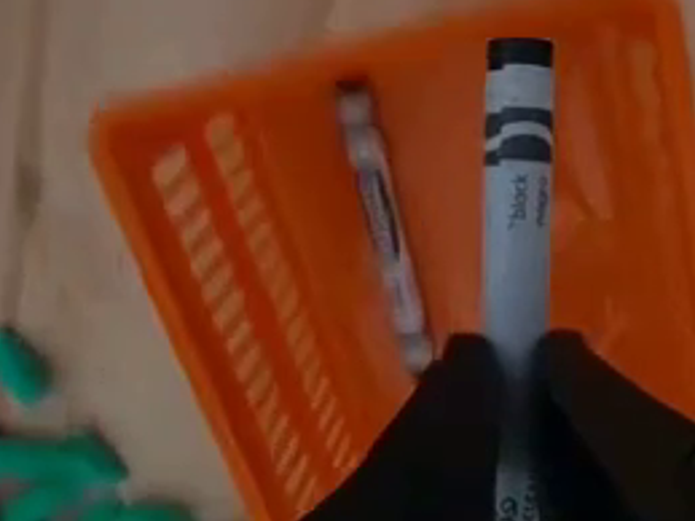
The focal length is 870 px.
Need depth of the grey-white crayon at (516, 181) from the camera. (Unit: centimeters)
10.0 cm
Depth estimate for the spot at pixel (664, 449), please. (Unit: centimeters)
7.1 cm
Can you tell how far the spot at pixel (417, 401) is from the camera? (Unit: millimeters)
83 mm
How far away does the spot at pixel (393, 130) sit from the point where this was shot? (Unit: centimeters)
21.5 cm
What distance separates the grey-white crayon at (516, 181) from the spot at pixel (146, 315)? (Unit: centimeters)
17.4 cm
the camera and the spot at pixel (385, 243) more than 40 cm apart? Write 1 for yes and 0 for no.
0
